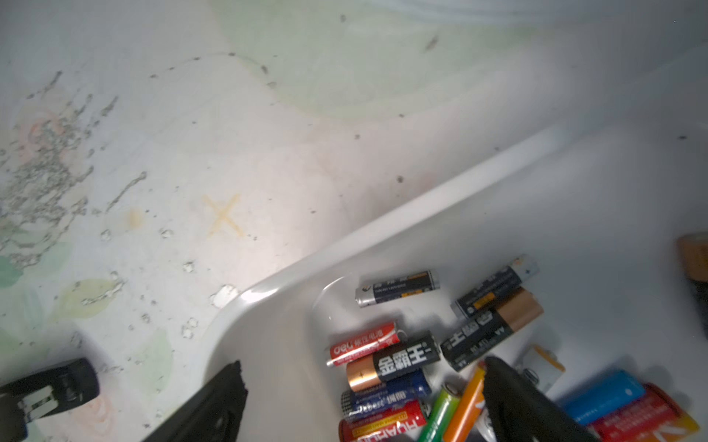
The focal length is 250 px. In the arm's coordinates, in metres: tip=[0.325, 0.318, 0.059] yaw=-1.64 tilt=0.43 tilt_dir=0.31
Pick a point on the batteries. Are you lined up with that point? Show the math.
Batteries: pixel (391, 363)
Where the gripper would land: (370, 319)
Error right in the picture ≈ 0.012 m
Error up in the picture ≈ -0.017 m
Picture right, in the arm's axes = (cos(yaw), sin(yaw)) = (cos(-1.64), sin(-1.64)) = (-0.069, -0.998)
Picture up, in the arm's axes = (-sin(yaw), cos(yaw)) = (0.998, -0.069)
Move = error right × picture right + error up × picture up = 0.012 × (-0.069, -0.998) + (-0.017) × (0.998, -0.069) = (-0.018, -0.011) m
Target = tip + move = (0.325, 0.318) + (-0.018, -0.011) = (0.307, 0.307) m
Length of the move = √((-0.018)² + (-0.011)²) = 0.021 m
Lined up (within 0.02 m)? 0.021 ≥ 0.02, so no
